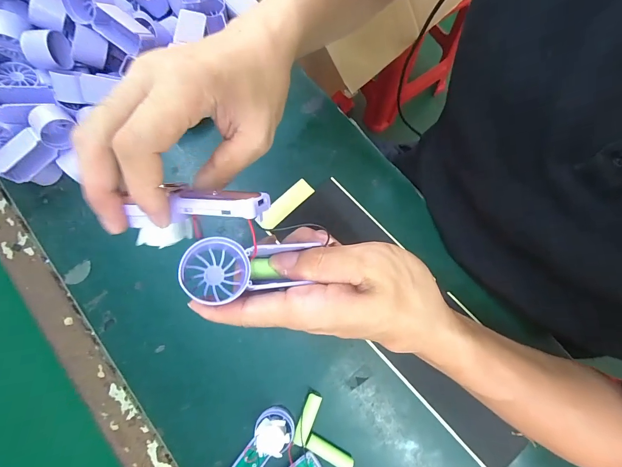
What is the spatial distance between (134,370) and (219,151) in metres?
0.286

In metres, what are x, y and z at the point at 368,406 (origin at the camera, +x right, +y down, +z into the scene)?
(0.062, 0.187, 0.339)

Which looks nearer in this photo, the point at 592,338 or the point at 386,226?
the point at 592,338

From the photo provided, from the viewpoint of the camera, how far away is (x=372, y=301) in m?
0.181

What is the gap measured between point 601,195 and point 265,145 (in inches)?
9.05

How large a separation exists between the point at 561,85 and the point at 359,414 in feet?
1.109

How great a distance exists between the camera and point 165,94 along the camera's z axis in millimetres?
147

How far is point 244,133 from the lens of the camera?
19.2cm

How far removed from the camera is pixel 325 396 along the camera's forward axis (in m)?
0.337

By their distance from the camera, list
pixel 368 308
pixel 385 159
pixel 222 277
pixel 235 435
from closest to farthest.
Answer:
pixel 368 308
pixel 222 277
pixel 235 435
pixel 385 159

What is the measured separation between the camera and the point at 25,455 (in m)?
0.397

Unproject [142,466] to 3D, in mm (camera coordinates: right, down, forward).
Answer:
(-173, 239, 322)

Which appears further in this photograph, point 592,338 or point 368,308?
point 592,338

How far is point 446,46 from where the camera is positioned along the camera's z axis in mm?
1239

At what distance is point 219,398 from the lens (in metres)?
0.336

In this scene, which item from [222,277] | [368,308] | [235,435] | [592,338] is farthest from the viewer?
[235,435]

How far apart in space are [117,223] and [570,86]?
0.960 ft

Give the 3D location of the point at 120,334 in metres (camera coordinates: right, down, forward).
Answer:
(-0.215, 0.113, 0.354)

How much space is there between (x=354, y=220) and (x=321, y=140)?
0.366 ft

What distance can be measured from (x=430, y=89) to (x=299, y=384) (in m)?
1.247

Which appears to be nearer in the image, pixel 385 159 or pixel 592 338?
pixel 592 338

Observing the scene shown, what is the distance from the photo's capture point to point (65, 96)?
0.362 m

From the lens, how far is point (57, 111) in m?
0.351
